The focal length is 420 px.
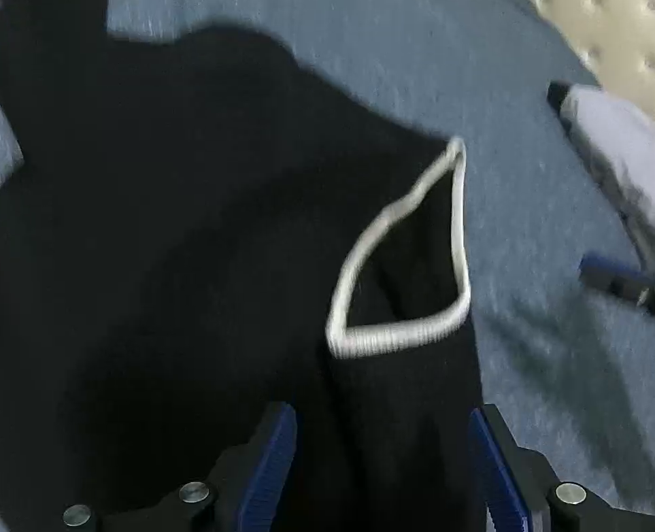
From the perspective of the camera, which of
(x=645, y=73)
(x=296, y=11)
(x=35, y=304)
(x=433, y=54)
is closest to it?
(x=35, y=304)

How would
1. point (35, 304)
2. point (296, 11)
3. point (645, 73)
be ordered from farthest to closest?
point (645, 73), point (296, 11), point (35, 304)

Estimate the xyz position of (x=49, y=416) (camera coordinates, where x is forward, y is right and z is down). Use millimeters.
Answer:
(142, -121, 59)

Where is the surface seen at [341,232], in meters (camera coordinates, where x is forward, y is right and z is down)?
(0.211, 0.007, -0.017)

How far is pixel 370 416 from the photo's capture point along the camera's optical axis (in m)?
0.164

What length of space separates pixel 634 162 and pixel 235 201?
0.521 metres

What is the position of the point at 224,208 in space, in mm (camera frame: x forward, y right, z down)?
(202, -51, -29)

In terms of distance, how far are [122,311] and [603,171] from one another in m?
0.570

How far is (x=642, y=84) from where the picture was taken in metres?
0.611

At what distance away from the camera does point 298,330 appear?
0.594 feet

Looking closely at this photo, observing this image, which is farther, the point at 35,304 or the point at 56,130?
the point at 56,130

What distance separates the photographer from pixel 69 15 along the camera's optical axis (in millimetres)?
229

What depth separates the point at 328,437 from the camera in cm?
16.4

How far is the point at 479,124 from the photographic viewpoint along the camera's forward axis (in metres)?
0.429

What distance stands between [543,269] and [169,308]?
334mm

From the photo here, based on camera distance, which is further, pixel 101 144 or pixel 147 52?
pixel 147 52

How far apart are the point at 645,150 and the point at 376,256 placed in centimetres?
50.6

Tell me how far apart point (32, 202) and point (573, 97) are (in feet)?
2.064

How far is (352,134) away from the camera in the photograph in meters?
0.255

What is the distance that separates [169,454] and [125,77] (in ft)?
0.726

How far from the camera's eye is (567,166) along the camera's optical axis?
0.483 meters

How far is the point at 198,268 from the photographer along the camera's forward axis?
185 mm
